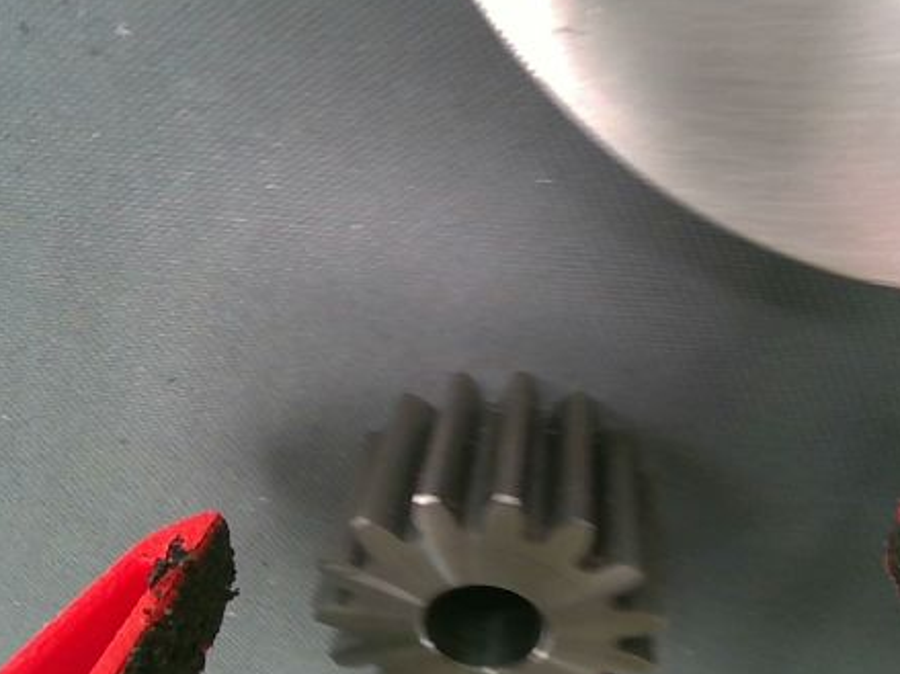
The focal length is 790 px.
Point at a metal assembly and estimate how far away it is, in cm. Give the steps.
Pixel: (456, 617)
Endpoints: (351, 555), (642, 555)
Span in pixels = 642 - 351 = 291 px
Physical span: about 3.3 cm
Distance from the camera = focal length * physical span / span in pixels = 790 * 3.3 / 291 = 9.0 cm
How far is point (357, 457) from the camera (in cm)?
11.3
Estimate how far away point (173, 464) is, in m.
0.117
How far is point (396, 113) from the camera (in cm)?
8.8
